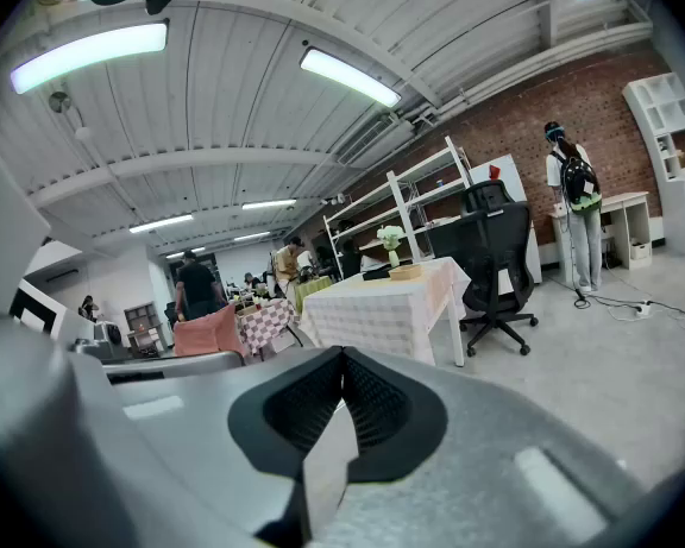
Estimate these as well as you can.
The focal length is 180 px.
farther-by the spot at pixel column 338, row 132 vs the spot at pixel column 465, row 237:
1.45 meters
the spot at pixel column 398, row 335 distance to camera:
0.71 meters
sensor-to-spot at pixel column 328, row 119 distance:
2.02 meters
